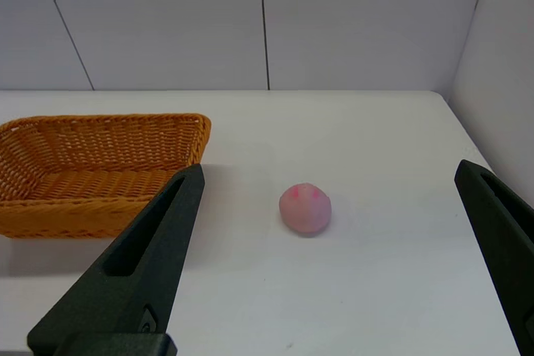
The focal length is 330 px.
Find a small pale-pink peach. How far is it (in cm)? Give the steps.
Location: (305, 207)
Edges: (285, 191), (326, 228)
Size in the image = √((326 − 285)² + (228 − 191)²) = 55 px
Real size ≈ 6.2 cm
Distance = focal length × real size ÷ size in the image = 330 × 6.2 ÷ 55 = 37.2 cm
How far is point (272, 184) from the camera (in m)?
0.462
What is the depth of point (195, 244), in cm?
38.0
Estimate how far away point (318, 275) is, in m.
0.343
